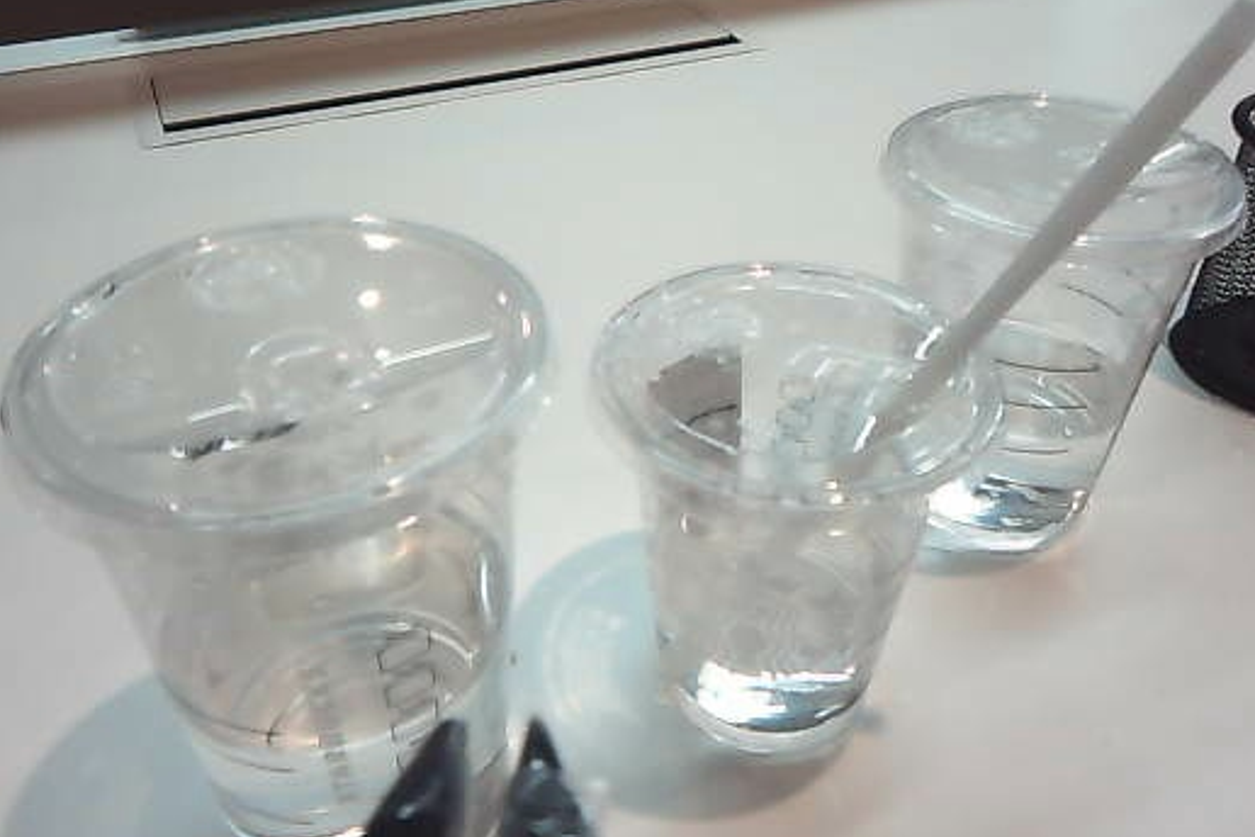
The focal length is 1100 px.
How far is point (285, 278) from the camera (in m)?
0.220
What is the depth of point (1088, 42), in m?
0.743
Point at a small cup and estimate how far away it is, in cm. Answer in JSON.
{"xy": [740, 378], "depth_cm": 26.2}
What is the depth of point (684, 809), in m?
0.282
